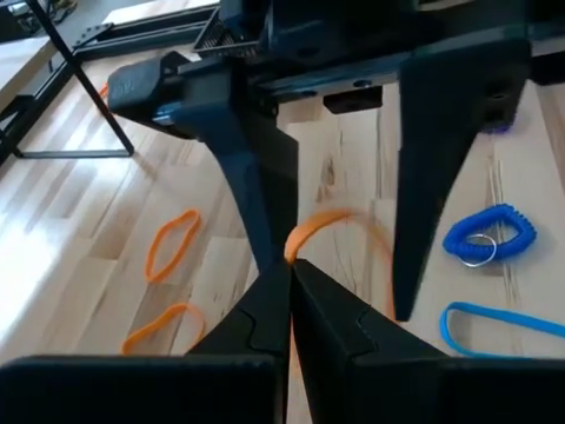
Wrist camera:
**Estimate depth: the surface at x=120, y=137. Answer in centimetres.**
It's 41.9 cm away.

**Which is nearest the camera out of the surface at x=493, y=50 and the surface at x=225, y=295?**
It looks like the surface at x=493, y=50 is nearer.

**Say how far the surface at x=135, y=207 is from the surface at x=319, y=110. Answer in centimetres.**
It's about 21.7 cm.

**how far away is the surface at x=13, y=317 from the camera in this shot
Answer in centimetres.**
Depth: 33.0 cm.

